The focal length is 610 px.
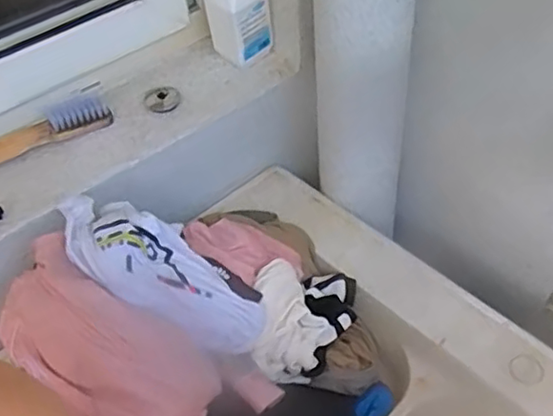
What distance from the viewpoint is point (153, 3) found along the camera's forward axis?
788 millimetres

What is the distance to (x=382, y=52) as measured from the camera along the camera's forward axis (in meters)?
0.660

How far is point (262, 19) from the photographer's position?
78.2cm

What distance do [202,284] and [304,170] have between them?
344 mm

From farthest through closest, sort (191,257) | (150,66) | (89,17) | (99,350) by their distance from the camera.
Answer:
1. (150,66)
2. (89,17)
3. (191,257)
4. (99,350)

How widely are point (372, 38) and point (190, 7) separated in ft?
0.974

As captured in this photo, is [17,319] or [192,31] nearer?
[17,319]

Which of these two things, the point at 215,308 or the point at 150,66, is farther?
the point at 150,66

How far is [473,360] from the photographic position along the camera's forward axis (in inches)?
26.31

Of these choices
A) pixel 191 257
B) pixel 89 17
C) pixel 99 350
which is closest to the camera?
pixel 99 350

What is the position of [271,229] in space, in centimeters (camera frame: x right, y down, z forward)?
(-0.7, 2.8, 80.3)

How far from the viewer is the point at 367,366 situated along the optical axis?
28.76 inches

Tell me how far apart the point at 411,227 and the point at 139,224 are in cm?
39.2

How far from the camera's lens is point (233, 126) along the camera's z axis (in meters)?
0.796

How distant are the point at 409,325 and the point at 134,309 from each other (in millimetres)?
322

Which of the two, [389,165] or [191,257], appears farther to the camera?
[389,165]

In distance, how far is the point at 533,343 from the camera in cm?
66.6

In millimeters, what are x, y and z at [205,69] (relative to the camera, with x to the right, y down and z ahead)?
(-96, -188, 837)

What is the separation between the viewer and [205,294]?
607 millimetres

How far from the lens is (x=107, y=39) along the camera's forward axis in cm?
75.7

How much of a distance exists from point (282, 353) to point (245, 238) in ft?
0.476

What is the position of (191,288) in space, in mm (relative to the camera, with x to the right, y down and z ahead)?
(-85, 80, 609)

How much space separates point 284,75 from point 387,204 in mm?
222
